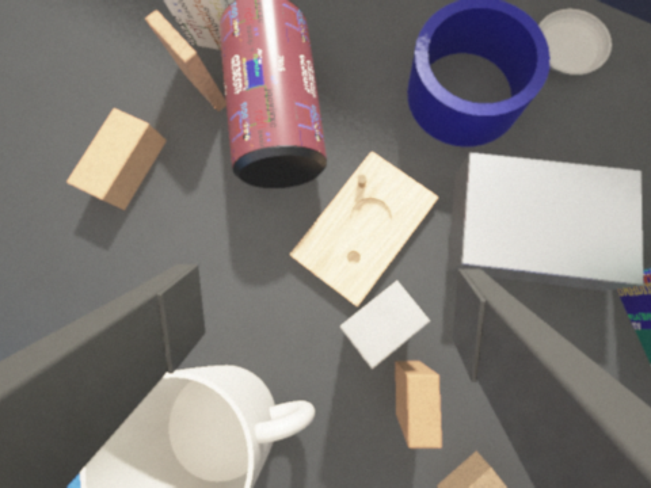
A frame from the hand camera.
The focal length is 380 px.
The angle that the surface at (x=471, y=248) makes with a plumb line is 89 degrees.
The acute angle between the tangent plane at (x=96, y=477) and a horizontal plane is 88 degrees.
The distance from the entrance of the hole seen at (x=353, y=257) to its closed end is 0.6 centimetres.
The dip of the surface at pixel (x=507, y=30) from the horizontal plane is 90 degrees.
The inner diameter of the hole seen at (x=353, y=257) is 1.0 centimetres.
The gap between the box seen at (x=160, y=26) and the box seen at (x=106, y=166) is 4.7 centimetres.
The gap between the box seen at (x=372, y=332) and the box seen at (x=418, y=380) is 1.4 centimetres.
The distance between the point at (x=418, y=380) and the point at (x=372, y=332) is 3.5 centimetres.
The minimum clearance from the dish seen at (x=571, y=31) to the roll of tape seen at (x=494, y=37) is 2.0 centimetres.
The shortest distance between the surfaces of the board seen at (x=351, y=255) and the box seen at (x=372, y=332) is 0.5 centimetres.
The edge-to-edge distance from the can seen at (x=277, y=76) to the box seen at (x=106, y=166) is 6.3 centimetres.
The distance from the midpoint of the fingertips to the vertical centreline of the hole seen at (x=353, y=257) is 4.0 centimetres.
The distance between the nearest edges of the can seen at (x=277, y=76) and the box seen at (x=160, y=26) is 1.0 centimetres.
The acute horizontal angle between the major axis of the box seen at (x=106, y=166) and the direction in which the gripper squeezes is 66 degrees.
